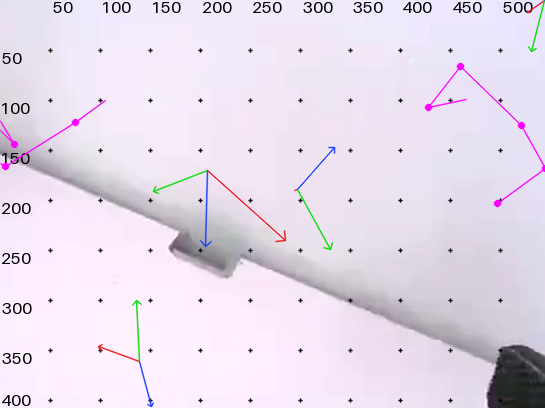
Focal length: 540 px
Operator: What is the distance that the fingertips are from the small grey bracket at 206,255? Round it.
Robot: About 43 centimeters.
